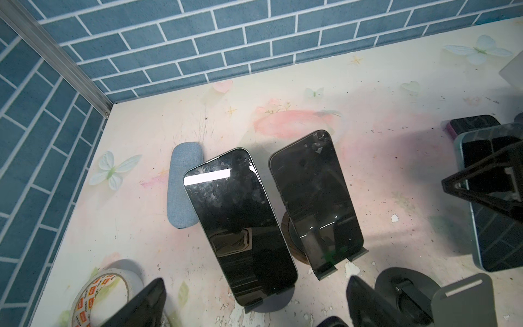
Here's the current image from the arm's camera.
### If the dark phone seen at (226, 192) were packed so it is in the same image column as the tape roll, would that mean pushing it right? Return JSON.
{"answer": "no"}

### In which direction, leftward or rightward from the camera, would a sideways sweep of the tape roll bring it into contact with the dark phone? Return JSON.
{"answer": "rightward"}

### A gripper starting at the camera moves straight at a fixed speed. Which of the tape roll or the dark phone takes less time to reach? Return JSON.
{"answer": "the dark phone"}

### If the tape roll were perfectly sharp in this shot, would any blur on the dark phone come from it being behind the focus or in front of the focus? Return JSON.
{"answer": "in front of the focus"}

